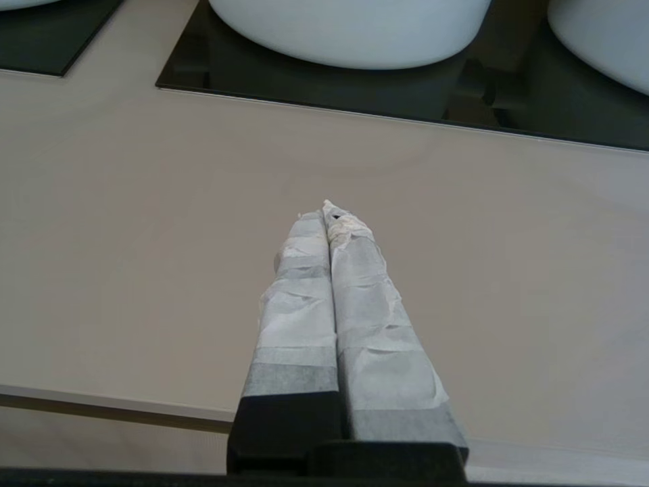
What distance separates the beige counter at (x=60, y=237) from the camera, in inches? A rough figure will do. 11 in
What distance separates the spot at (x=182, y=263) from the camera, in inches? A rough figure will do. 11 in
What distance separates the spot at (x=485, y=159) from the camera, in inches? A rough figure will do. 14 in
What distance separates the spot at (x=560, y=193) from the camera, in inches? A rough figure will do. 14 in
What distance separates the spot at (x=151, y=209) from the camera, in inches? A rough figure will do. 11 in
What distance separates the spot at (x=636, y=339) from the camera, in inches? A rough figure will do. 11 in
